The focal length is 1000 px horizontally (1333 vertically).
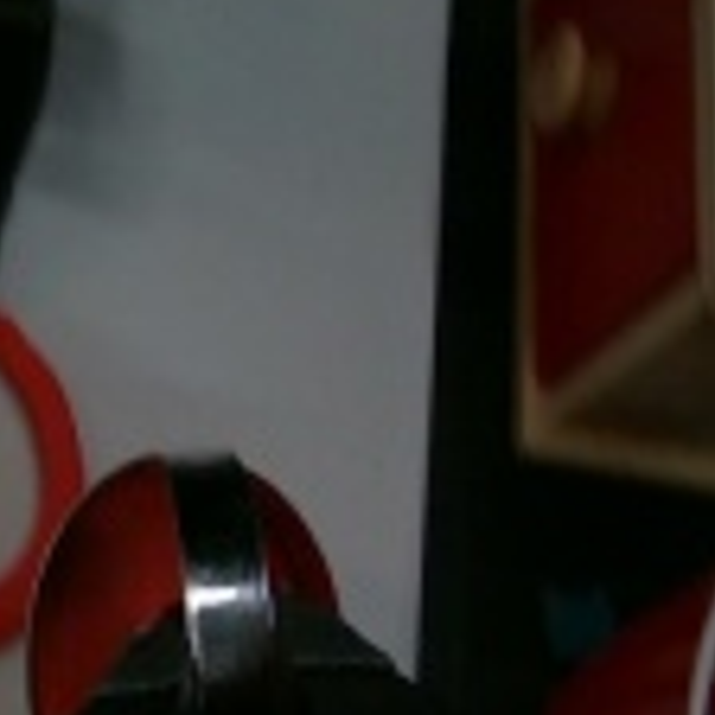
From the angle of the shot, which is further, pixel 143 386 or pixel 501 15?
pixel 501 15

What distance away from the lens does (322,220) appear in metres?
0.330

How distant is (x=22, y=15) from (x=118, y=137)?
49 mm

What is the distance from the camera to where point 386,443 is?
0.317m

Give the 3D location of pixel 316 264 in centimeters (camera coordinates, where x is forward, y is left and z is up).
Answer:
(32.5, 1.4, 2.1)

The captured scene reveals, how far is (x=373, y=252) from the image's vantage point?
332 mm

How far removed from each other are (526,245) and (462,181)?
0.087 feet

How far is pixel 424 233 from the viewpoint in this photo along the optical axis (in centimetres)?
34.0

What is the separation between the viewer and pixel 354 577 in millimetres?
303

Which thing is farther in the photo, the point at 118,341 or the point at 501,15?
the point at 501,15

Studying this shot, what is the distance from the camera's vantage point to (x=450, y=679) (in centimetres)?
30.6

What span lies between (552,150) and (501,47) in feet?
0.147

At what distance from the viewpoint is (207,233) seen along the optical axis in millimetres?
316

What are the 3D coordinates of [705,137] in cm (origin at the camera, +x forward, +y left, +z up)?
(25.6, -7.9, 3.7)

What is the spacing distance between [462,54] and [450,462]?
4.27 inches

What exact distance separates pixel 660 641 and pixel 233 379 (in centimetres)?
13.1

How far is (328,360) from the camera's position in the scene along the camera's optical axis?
1.043ft

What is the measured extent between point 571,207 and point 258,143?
0.097m

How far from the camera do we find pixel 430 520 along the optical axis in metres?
0.317

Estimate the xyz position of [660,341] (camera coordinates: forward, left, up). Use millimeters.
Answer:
(272, -75, 2)
